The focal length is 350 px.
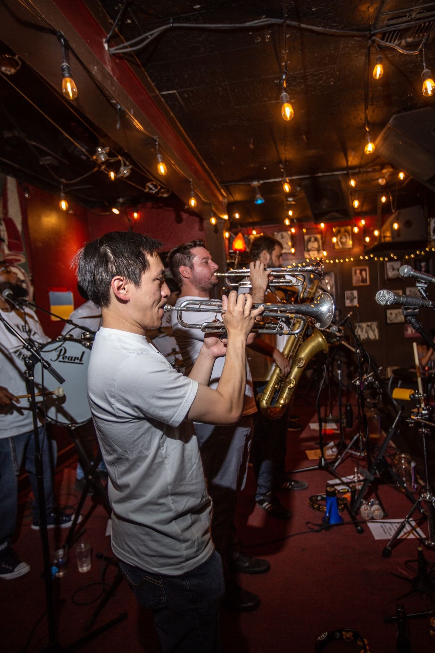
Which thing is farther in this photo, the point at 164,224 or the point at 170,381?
the point at 164,224

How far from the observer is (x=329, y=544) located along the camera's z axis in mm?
2930

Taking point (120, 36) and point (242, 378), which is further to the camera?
point (120, 36)

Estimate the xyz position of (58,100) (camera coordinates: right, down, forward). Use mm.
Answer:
(-1739, -2464, 3814)

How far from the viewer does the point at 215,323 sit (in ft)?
6.34

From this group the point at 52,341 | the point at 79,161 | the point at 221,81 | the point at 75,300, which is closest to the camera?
the point at 52,341

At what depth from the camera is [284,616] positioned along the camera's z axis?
7.34 feet

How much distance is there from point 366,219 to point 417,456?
6849 mm

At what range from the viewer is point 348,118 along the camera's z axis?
4984 millimetres

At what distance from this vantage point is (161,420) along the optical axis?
1.20 meters

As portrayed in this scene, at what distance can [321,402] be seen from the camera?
7.41 meters

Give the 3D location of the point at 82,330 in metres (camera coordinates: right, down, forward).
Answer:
(-1.39, 0.04, 3.60)

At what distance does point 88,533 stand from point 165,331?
2.51m

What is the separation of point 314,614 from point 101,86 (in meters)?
4.32

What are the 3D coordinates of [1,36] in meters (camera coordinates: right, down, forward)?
(-1.44, -1.92, 2.32)

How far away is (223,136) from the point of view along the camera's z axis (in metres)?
5.34

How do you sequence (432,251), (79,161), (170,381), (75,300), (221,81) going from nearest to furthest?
(170,381) < (221,81) < (79,161) < (75,300) < (432,251)

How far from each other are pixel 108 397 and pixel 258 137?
5.33m

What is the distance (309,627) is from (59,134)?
18.3ft

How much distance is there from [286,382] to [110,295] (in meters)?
2.57

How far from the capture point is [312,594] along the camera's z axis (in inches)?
95.1

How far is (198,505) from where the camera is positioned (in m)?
1.37

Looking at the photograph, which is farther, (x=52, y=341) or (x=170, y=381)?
(x=52, y=341)
